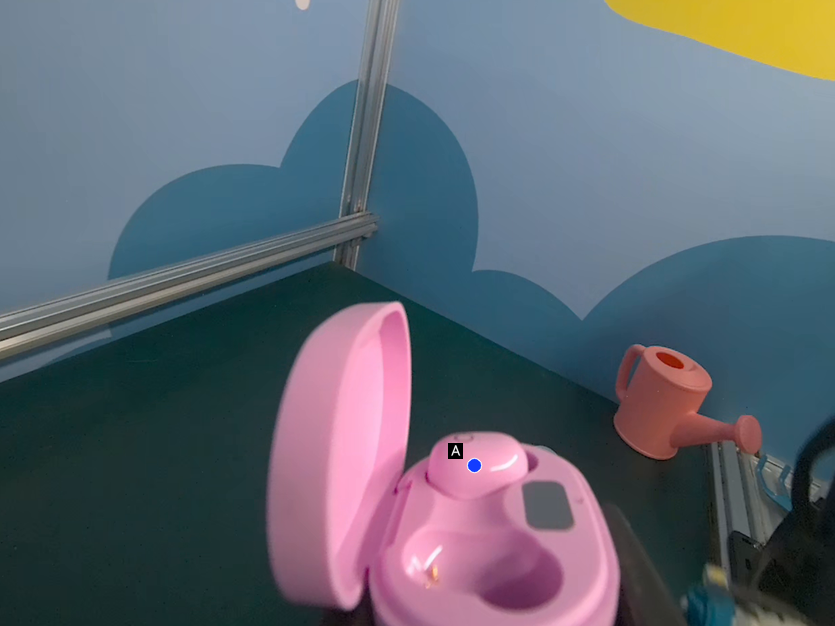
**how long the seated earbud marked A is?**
around 1.9 cm

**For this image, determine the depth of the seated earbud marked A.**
around 8.5 cm

